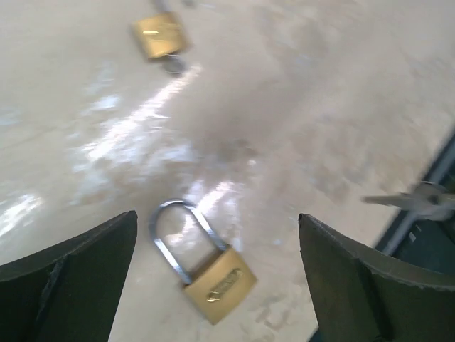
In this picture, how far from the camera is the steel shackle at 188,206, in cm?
Roughly 24.8cm from the viewpoint.
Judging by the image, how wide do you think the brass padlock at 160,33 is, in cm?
I'd put it at 3.8cm.
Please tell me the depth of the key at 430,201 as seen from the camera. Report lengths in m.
Depth: 0.123m.
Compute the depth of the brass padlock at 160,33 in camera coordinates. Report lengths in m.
I'd estimate 0.227m.
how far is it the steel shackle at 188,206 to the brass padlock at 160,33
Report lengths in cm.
Around 14.7cm, point to point.
